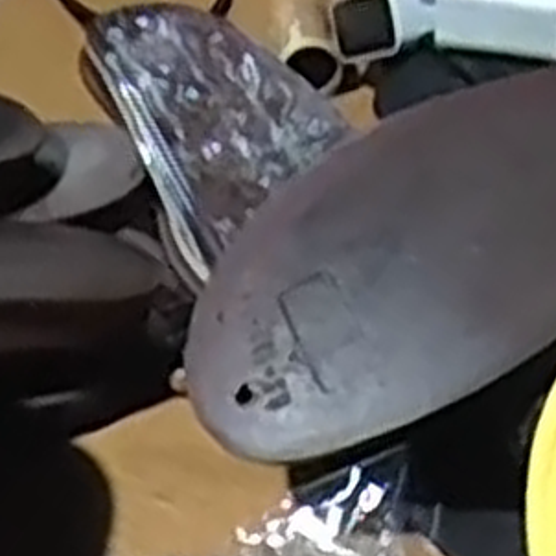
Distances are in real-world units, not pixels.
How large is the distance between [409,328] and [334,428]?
0.040 metres

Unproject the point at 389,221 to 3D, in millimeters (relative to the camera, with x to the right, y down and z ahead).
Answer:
(36, -18, 455)

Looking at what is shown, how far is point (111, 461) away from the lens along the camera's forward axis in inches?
19.59

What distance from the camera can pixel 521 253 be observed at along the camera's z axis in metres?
0.434

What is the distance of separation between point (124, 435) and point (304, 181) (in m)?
0.113

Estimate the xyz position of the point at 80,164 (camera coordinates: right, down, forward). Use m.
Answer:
(-0.079, -0.045, 0.579)

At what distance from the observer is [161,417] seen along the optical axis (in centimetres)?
50.3

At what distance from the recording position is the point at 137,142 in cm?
57.2

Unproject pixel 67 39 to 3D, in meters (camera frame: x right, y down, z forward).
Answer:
(-0.105, -0.119, 0.730)

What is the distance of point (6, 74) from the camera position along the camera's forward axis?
0.736 meters

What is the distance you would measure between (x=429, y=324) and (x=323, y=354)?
0.034 meters

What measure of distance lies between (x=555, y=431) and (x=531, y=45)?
375 millimetres

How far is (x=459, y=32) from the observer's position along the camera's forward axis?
555 mm

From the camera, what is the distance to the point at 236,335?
447 mm

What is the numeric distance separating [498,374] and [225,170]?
183mm

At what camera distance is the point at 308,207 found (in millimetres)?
466

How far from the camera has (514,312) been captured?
42.3 cm

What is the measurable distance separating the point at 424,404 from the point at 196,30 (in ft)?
0.998
